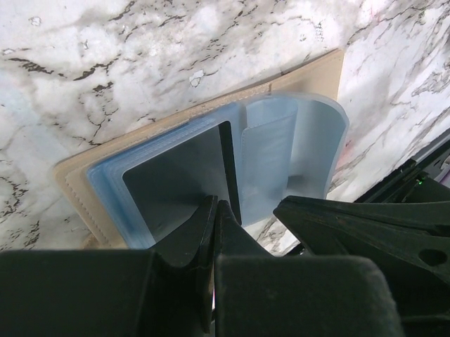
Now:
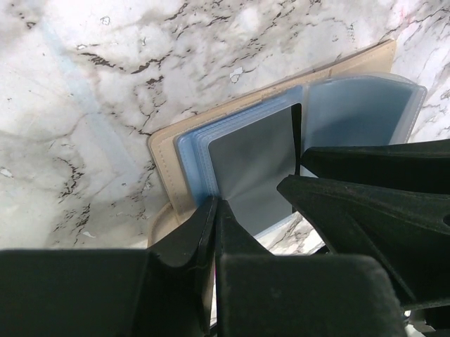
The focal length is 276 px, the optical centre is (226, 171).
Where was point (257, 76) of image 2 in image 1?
[220, 79]
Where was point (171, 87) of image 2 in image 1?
[122, 93]
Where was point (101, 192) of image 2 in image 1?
[51, 208]
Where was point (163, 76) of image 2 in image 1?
[112, 82]
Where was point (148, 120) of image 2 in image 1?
[99, 130]
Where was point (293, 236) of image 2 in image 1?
[268, 236]
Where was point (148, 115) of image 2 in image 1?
[99, 124]
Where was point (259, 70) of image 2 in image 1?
[221, 72]
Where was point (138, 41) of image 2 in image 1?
[78, 44]
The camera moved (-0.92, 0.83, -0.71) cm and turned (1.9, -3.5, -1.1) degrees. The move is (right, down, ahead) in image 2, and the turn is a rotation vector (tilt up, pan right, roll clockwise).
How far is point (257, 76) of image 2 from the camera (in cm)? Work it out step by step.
Match in image 1: (220, 79)
Lens distortion: small
Without the rotation = (220, 79) rotated by (-1.9, 3.5, 1.1) degrees = (239, 89)
Shift in x = 239 - 257 = -18 px
Pixels from centre = 239 - 226 = 13 px
Depth = (focal length * move right - pixels from centre * move ahead) / shift = (276 * (-0.92) - 13 * (-0.71)) / (-18) = (-253.92 - (-9.23)) / (-18) = -244.69 / (-18) = 13.6 cm
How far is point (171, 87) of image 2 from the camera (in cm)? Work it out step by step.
Match in image 1: (122, 93)
Lens distortion: small
Without the rotation = (122, 93) rotated by (-1.9, 3.5, 1.1) degrees = (143, 103)
Shift in x = 143 - 171 = -28 px
Pixels from centre = 143 - 226 = -83 px
Depth = (focal length * move right - pixels from centre * move ahead) / shift = (276 * (-0.92) - (-83) * (-0.71)) / (-28) = (-253.92 - 58.93) / (-28) = -312.85 / (-28) = 11.2 cm
